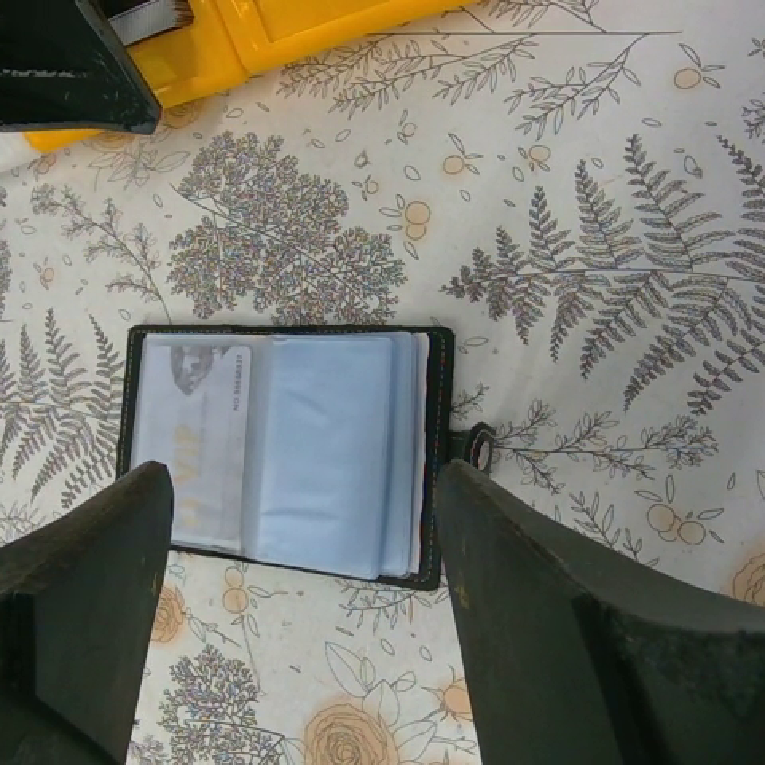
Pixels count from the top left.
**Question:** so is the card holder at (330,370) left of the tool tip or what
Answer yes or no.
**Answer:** no

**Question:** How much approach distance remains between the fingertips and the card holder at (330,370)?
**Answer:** 108 millimeters

